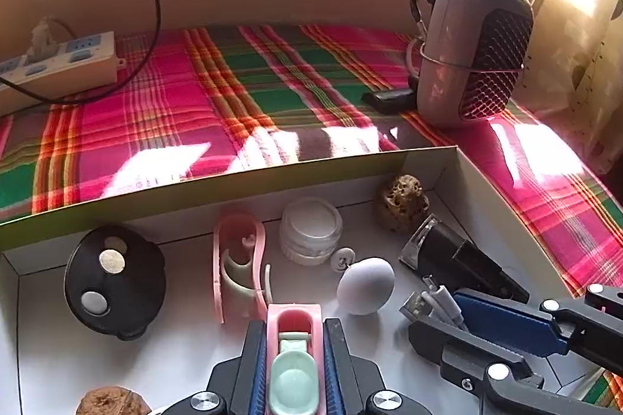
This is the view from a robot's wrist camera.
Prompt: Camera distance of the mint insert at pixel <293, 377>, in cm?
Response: 10.3 cm

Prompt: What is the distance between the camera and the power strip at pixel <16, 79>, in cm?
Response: 21.2 cm

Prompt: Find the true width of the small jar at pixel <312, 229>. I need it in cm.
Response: 2.6 cm

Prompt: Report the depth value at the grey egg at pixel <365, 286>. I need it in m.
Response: 0.140 m

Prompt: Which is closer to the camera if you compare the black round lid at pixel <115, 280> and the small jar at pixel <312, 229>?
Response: The black round lid

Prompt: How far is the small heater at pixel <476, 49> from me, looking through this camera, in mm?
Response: 206 mm

